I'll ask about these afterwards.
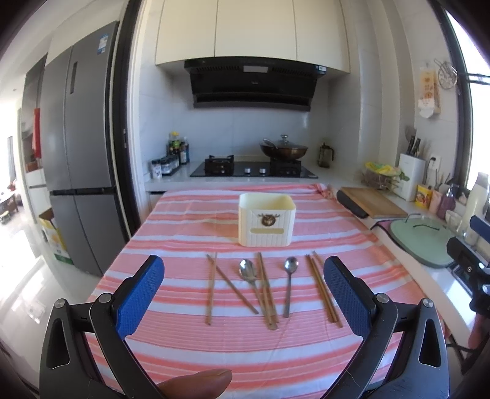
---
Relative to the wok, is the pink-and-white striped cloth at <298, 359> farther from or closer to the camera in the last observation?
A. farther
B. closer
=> B
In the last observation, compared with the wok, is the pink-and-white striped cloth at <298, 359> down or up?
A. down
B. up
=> A
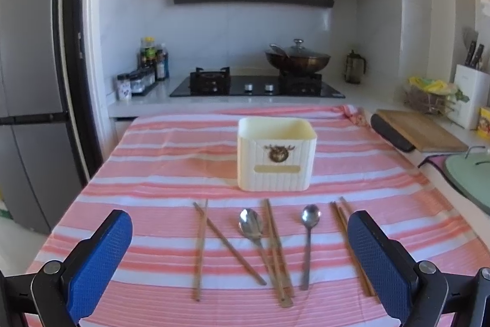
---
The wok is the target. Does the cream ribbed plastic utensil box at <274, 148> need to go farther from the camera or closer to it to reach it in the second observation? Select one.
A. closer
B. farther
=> B
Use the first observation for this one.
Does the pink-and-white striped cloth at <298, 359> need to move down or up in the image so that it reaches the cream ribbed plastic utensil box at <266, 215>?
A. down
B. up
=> B
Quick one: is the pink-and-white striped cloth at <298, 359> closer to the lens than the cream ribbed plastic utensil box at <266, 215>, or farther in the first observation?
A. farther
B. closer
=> B
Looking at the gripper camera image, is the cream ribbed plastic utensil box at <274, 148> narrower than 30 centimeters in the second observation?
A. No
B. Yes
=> B
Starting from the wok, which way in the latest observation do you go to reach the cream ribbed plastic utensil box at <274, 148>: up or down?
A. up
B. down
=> B
